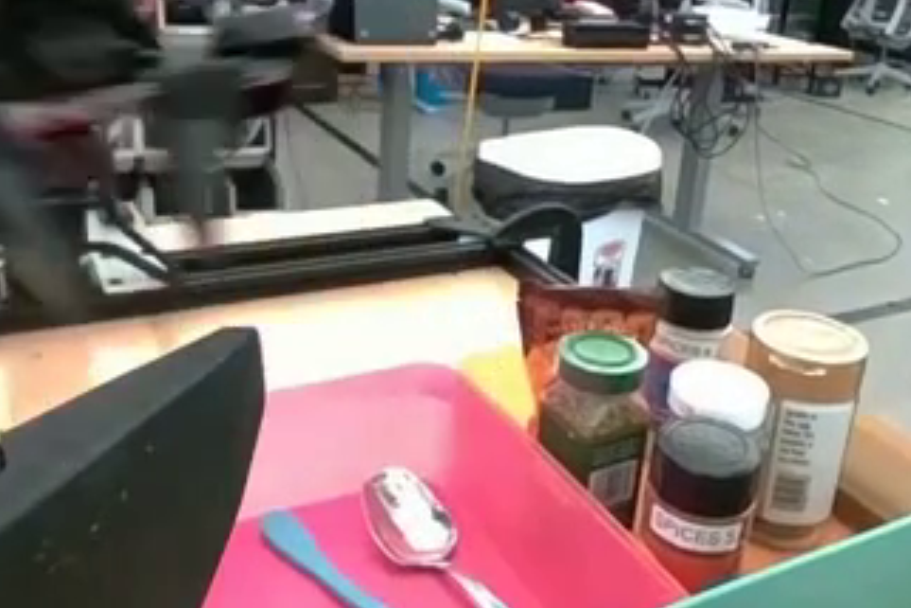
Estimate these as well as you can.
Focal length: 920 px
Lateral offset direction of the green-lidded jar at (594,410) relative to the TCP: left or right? Right for the green-lidded jar at (594,410).
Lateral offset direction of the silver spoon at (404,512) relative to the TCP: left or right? Left for the silver spoon at (404,512).
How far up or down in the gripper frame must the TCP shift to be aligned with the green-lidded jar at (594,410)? Move 18.8 centimetres down.
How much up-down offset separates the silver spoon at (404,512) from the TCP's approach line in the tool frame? Looks like 25.3 centimetres down.
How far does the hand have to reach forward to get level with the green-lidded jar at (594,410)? Close to 27.9 centimetres.
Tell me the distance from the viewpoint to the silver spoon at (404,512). Its depth is about 46.6 centimetres.
